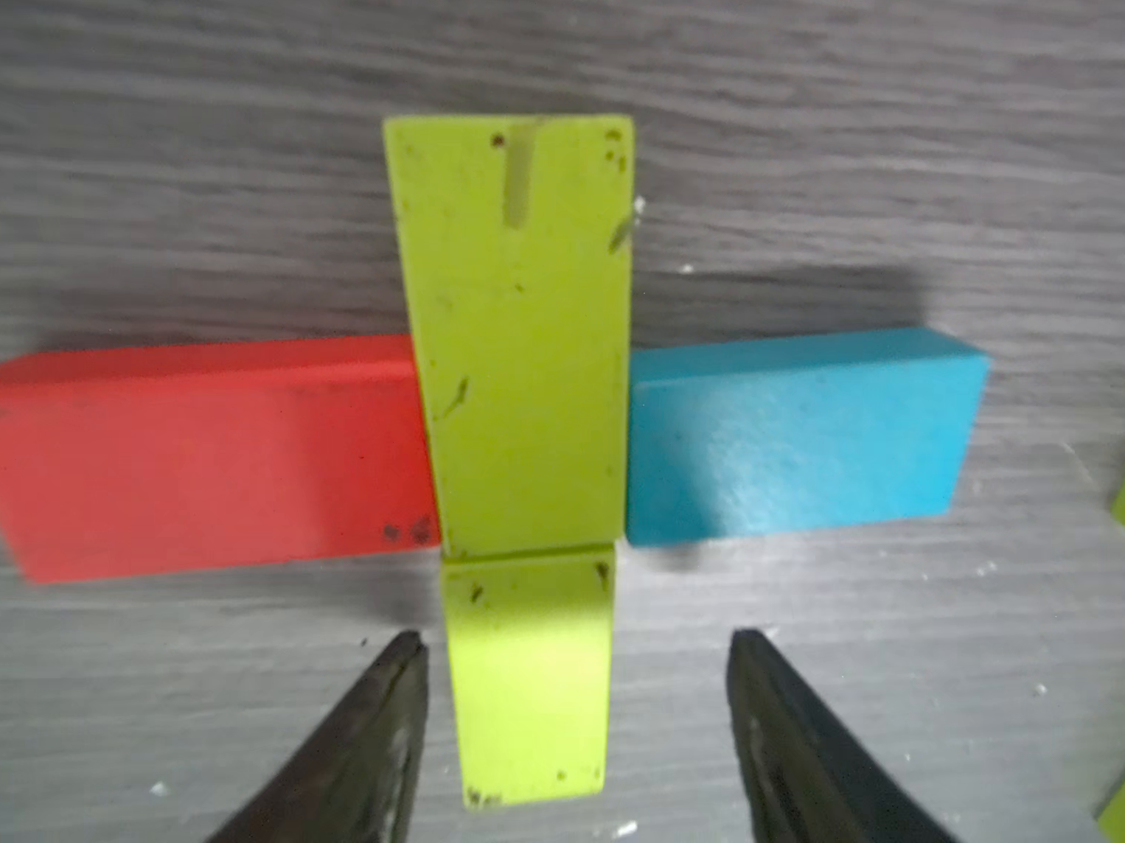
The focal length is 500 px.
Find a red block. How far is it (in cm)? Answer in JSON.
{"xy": [194, 456], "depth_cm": 7.0}
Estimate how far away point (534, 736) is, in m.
0.098
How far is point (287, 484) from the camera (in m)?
0.073
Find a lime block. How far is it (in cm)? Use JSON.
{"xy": [513, 326], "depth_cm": 6.8}
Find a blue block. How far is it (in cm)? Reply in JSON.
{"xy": [798, 434], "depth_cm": 8.0}
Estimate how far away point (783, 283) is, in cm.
8.4
